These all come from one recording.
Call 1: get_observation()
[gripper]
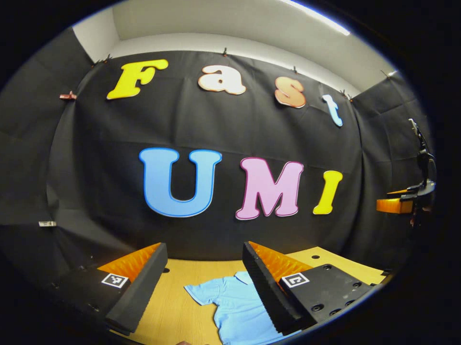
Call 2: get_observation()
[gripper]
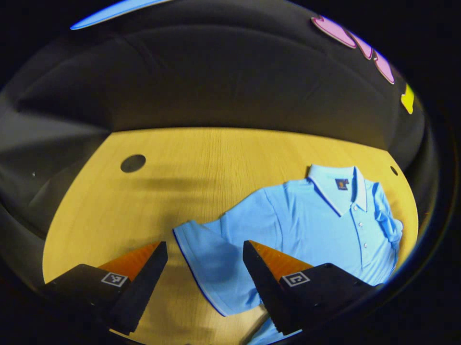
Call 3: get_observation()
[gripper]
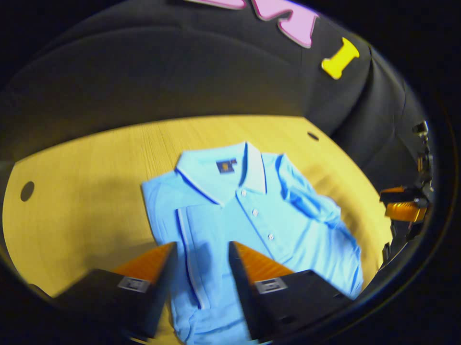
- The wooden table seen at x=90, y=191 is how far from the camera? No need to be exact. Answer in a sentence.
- From where the picture was taken, the wooden table seen at x=90, y=191 is about 0.17 meters away.
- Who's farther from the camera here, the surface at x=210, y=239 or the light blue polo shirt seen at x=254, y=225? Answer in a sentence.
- Comparing the light blue polo shirt seen at x=254, y=225 and the surface at x=210, y=239, the more distant object is the light blue polo shirt seen at x=254, y=225.
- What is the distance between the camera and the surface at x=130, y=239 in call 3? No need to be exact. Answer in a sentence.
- The surface at x=130, y=239 in call 3 has a depth from the camera of 0.15 meters.
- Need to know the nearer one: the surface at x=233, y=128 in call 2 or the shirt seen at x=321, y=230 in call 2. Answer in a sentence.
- Comparing how far the surface at x=233, y=128 in call 2 and the shirt seen at x=321, y=230 in call 2 are from the camera, the nearer is the shirt seen at x=321, y=230 in call 2.
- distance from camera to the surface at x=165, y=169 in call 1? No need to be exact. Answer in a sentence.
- Measured from the camera, the surface at x=165, y=169 in call 1 is 0.57 meters away.
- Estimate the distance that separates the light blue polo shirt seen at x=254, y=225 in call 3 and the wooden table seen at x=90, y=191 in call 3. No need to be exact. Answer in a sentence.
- The actual distance between the light blue polo shirt seen at x=254, y=225 in call 3 and the wooden table seen at x=90, y=191 in call 3 is close to 0.26 meters.
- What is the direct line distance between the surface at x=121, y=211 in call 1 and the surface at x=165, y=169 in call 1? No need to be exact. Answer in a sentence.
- The distance from the surface at x=121, y=211 in call 1 to the surface at x=165, y=169 in call 1 is 0.30 meters.
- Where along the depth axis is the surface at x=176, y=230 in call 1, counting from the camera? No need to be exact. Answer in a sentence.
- The depth at the surface at x=176, y=230 in call 1 is 0.62 meters.
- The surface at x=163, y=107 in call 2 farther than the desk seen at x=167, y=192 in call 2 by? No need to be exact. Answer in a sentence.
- The difference in camera distance, the surface at x=163, y=107 in call 2 minus the desk seen at x=167, y=192 in call 2, is 0.05 meters.
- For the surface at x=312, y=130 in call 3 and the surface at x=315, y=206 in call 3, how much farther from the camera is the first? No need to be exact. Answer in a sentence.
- The depth gap between the surface at x=315, y=206 in call 3 and the farther surface at x=312, y=130 in call 3 is 0.36 meters.
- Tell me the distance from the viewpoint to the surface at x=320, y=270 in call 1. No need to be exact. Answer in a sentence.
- The surface at x=320, y=270 in call 1 has a depth from the camera of 0.07 meters.
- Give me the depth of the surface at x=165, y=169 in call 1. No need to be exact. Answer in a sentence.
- Measured from the camera, the surface at x=165, y=169 in call 1 is 0.57 meters away.
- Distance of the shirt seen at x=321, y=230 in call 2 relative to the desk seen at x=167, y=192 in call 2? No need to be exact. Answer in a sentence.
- Between the desk seen at x=167, y=192 in call 2 and the shirt seen at x=321, y=230 in call 2, the distance is 0.24 meters.
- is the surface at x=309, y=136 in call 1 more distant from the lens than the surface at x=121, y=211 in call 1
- Yes
